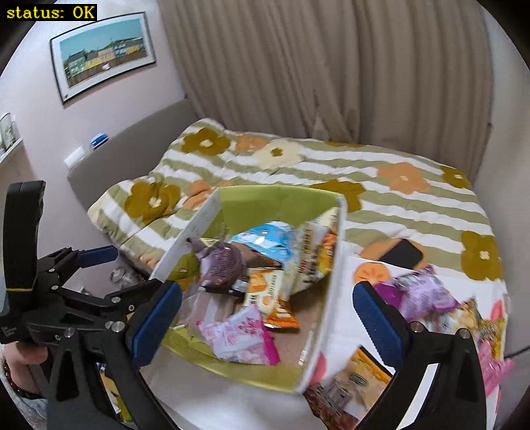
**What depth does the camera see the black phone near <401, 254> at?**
approximately 0.578 meters

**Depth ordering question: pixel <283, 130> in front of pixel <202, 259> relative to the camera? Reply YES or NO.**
NO

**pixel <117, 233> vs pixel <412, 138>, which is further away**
pixel <412, 138>

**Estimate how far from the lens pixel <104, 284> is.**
approximately 1.024 meters

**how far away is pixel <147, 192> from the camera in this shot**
approximately 0.876 meters

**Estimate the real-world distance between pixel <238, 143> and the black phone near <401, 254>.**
approximately 1.128 meters

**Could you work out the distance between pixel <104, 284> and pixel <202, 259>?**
approximately 1.258 meters

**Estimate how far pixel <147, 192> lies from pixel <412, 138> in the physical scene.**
approximately 1.649 meters

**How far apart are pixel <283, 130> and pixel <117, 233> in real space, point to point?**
approximately 1.314 meters

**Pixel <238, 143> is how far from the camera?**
approximately 1.255 meters

